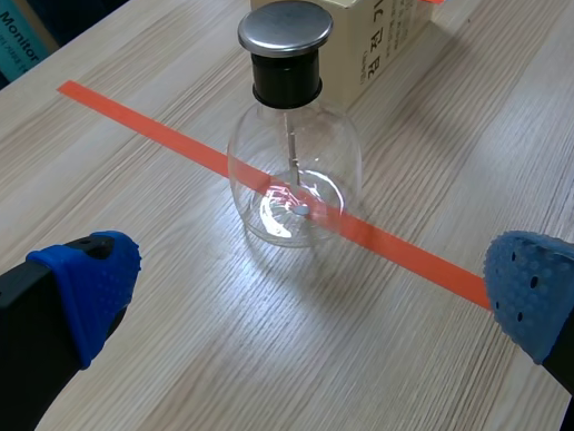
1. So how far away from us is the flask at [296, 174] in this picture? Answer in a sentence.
Relative to the camera, the flask at [296, 174] sits at a depth of 277 millimeters.
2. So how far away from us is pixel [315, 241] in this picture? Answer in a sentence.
Relative to the camera, pixel [315, 241] sits at a depth of 324 millimeters.
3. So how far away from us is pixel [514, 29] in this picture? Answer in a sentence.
Relative to the camera, pixel [514, 29] sits at a depth of 456 millimeters.
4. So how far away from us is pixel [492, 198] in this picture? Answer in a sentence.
Relative to the camera, pixel [492, 198] sits at a depth of 337 millimeters.
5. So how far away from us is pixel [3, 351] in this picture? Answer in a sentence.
Relative to the camera, pixel [3, 351] sits at a depth of 70 millimeters.
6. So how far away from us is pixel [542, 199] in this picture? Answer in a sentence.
Relative to the camera, pixel [542, 199] sits at a depth of 332 millimeters.
